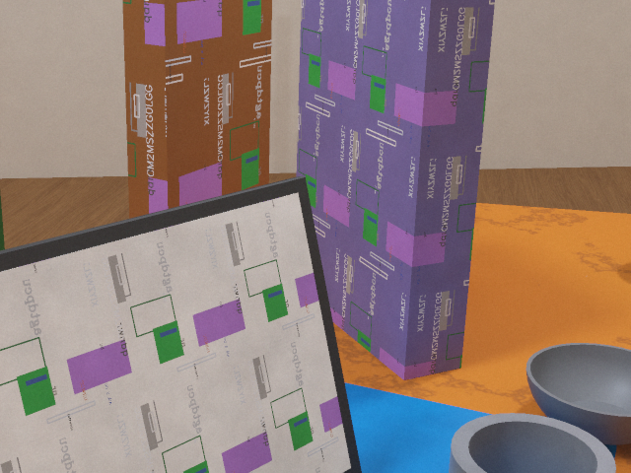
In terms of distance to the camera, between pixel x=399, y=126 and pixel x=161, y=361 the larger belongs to pixel x=399, y=126.
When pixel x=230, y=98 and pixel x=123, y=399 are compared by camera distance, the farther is pixel x=230, y=98.
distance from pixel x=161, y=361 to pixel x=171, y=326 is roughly 0.019 metres
